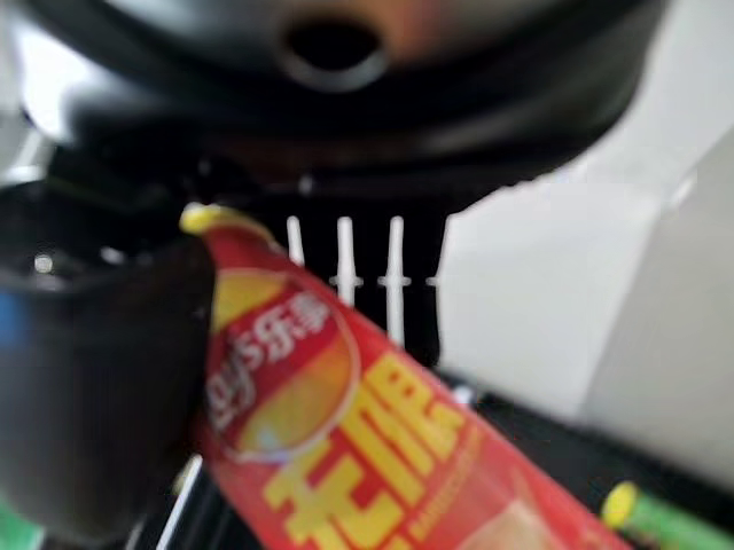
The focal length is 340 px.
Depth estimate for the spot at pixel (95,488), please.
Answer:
Somewhere near 6.7 cm.
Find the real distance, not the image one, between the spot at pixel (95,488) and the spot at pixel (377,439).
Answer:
About 5.5 cm.
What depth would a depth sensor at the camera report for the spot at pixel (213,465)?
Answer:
The depth is 7.3 cm.
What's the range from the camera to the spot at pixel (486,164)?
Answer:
Around 6.2 cm.
